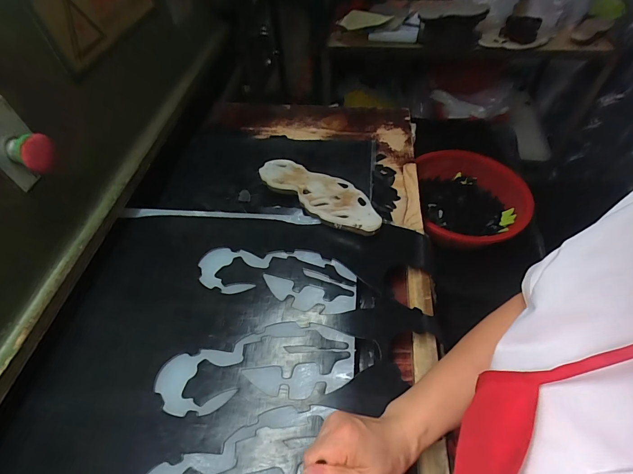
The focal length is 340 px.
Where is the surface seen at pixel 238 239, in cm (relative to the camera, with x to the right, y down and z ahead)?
(-12.6, 0.4, 54.3)

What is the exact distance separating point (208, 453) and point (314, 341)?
0.555 ft

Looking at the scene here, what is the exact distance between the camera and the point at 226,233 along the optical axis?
55.3 cm

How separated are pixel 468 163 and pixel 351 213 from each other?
2.795 feet

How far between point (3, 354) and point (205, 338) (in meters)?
0.22

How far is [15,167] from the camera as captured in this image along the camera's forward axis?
0.38 metres

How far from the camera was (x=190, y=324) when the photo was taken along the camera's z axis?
459 mm

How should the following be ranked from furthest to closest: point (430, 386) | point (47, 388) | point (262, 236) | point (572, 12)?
1. point (572, 12)
2. point (262, 236)
3. point (47, 388)
4. point (430, 386)

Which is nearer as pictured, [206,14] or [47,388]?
[47,388]

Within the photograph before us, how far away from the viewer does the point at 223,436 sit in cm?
37.6

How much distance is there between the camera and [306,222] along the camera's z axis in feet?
1.84

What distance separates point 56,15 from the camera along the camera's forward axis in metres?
0.42

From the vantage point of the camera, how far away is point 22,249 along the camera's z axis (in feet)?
1.29

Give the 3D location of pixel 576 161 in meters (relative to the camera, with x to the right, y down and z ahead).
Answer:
(1.217, -0.354, 1.576)

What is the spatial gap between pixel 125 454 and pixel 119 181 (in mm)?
376

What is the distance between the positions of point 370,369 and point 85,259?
1.368 feet

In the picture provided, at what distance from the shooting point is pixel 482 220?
43.02 inches

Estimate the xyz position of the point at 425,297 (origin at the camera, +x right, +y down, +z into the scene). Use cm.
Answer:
(16.4, 9.2, 50.8)

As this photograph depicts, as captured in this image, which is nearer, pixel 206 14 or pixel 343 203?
pixel 343 203

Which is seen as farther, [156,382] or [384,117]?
[384,117]

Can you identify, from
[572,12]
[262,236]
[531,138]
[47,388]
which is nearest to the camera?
[47,388]

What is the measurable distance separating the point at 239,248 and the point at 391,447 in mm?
342

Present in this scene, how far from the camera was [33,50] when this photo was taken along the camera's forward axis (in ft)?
1.30
